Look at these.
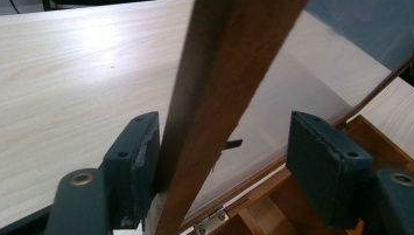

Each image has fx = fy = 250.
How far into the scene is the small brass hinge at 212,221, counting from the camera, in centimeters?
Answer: ~16.3 centimetres
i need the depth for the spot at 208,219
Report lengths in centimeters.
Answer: ~16.4 centimetres
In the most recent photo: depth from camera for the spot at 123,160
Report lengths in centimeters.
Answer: ~6.9 centimetres
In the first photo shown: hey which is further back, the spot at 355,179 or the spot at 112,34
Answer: The spot at 112,34
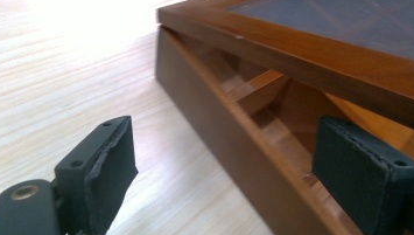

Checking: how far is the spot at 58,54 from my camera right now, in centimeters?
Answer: ~19.0 centimetres
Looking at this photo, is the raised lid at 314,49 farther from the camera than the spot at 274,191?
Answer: No
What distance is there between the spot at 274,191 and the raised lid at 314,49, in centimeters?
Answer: ~8.1 centimetres
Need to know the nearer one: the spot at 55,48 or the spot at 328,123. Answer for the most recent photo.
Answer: The spot at 328,123
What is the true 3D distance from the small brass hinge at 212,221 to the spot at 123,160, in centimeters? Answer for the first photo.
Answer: ~11.2 centimetres
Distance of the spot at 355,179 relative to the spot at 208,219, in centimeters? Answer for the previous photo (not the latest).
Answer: ~11.2 centimetres
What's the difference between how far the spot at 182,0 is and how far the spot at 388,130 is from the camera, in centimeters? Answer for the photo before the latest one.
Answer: ~8.0 centimetres
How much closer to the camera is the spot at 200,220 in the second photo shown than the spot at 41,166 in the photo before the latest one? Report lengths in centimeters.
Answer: 4.9 centimetres
